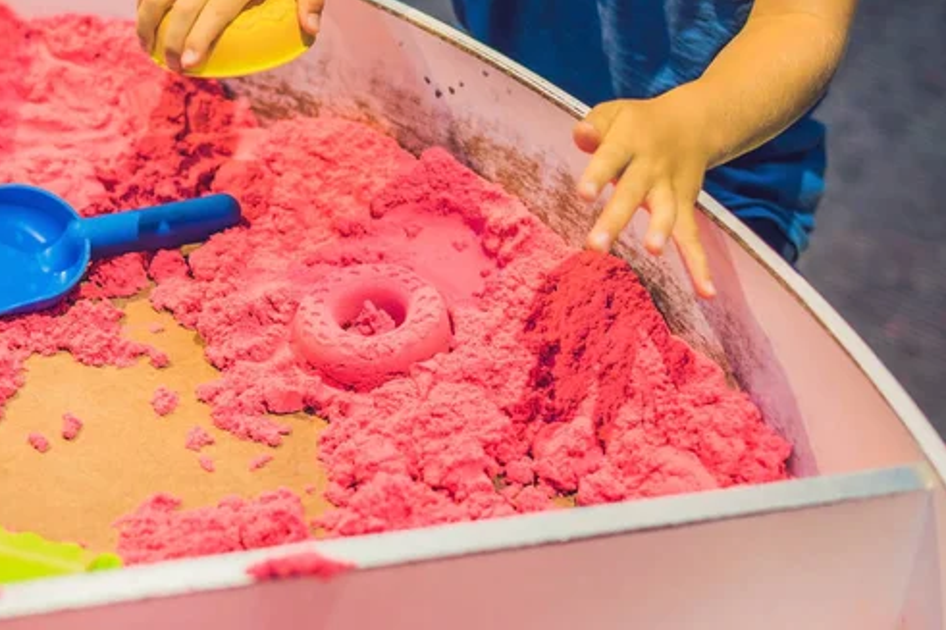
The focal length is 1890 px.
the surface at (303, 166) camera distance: 109.8 centimetres
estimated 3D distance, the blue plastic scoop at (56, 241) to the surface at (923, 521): 48.3 centimetres
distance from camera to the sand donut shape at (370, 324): 101.2 centimetres
